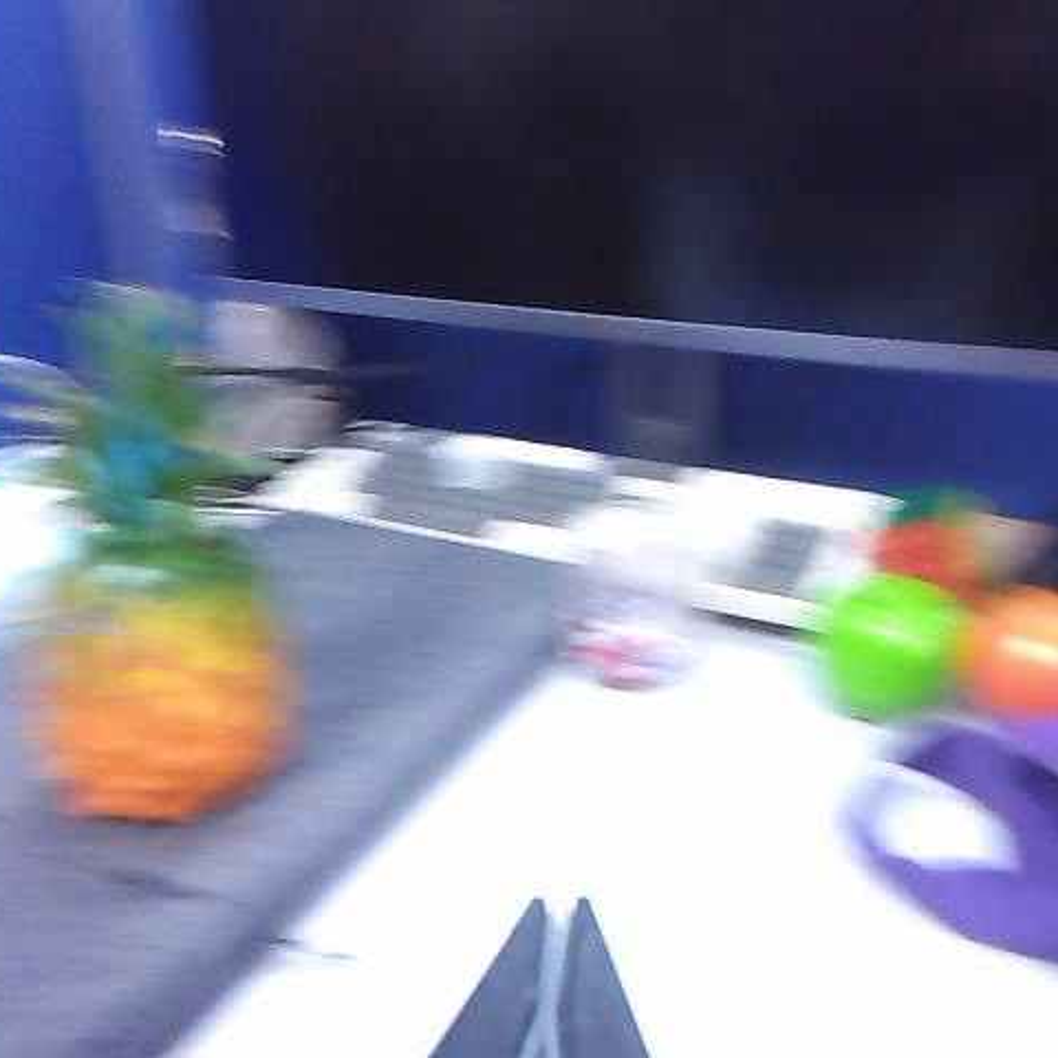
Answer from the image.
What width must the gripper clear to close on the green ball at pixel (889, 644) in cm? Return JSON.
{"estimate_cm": 7}

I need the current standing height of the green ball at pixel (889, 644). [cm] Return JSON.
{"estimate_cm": 7}

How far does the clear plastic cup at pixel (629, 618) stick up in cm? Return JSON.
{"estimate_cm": 9}

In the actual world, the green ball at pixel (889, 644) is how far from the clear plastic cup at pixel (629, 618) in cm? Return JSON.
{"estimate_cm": 14}

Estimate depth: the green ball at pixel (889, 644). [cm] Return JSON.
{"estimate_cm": 52}

